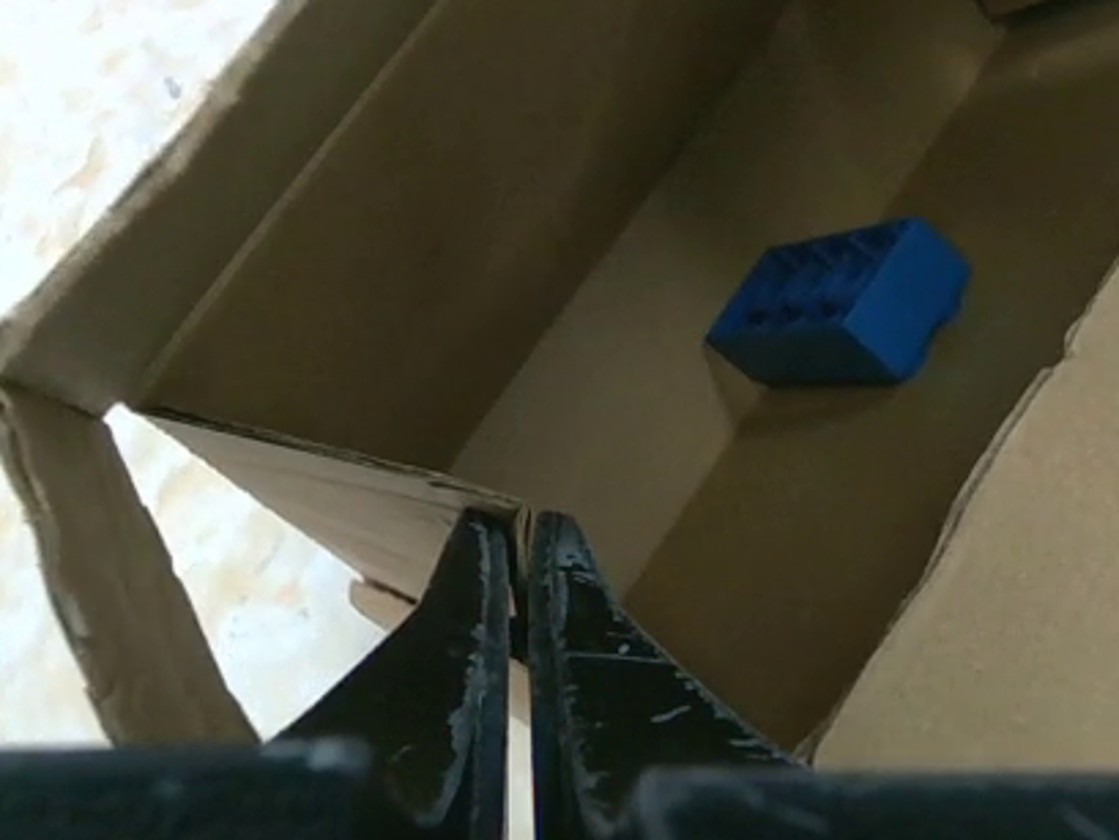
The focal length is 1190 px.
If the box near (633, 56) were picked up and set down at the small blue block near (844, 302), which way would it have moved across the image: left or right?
Right
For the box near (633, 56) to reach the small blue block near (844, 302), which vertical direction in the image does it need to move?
Down
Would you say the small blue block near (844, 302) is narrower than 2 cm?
No
